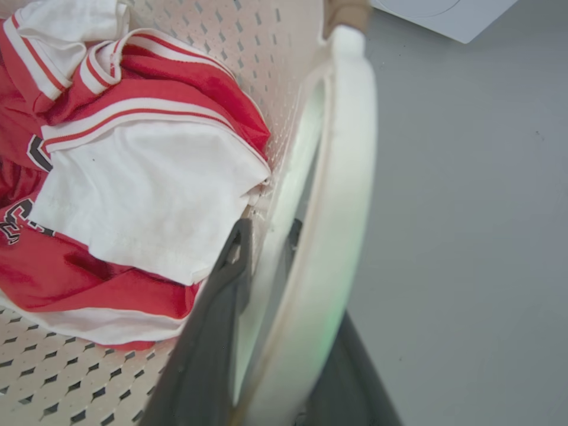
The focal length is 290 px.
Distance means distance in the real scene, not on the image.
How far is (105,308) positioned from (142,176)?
90 millimetres

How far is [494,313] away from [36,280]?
455 mm

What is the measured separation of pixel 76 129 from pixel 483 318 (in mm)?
453

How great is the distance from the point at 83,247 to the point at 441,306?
0.368 meters

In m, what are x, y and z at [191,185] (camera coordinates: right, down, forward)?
(-0.064, -0.019, 0.196)

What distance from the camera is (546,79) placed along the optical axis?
0.458 m

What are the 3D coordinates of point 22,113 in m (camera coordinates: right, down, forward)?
(-0.200, -0.076, 0.203)

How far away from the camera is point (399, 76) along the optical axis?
0.435m

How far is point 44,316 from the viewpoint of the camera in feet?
0.578

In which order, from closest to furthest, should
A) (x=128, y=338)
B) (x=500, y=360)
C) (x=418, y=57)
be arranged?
(x=128, y=338), (x=500, y=360), (x=418, y=57)

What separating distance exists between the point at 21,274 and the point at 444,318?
40.8 centimetres

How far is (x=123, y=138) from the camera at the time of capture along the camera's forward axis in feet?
0.623

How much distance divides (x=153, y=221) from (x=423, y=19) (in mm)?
453

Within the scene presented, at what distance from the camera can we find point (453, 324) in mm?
351

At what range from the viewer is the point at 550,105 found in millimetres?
453

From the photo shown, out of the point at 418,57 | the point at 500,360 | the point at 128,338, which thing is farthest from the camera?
the point at 418,57

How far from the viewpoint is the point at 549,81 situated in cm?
45.8

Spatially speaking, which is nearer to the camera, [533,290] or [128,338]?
[128,338]

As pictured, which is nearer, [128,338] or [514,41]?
[128,338]

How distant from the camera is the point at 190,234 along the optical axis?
0.196 meters

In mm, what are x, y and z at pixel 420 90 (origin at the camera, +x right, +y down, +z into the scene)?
(199, -179, 437)

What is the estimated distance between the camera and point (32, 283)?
17.8 centimetres

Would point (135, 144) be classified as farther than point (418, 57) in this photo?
No
